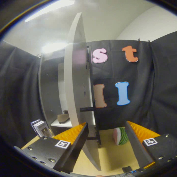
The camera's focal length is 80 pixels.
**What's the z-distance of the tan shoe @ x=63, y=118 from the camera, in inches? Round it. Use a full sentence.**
The camera sees the tan shoe @ x=63, y=118 at a depth of 22 in.

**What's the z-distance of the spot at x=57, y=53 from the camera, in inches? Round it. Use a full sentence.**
The camera sees the spot at x=57, y=53 at a depth of 20 in.

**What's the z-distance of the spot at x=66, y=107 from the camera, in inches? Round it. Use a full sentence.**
The camera sees the spot at x=66, y=107 at a depth of 32 in.

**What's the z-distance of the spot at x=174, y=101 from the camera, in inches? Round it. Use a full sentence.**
The camera sees the spot at x=174, y=101 at a depth of 15 in.

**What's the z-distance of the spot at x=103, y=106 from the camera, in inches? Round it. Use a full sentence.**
The camera sees the spot at x=103, y=106 at a depth of 35 in.

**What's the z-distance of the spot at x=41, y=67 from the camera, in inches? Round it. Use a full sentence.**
The camera sees the spot at x=41, y=67 at a depth of 19 in.

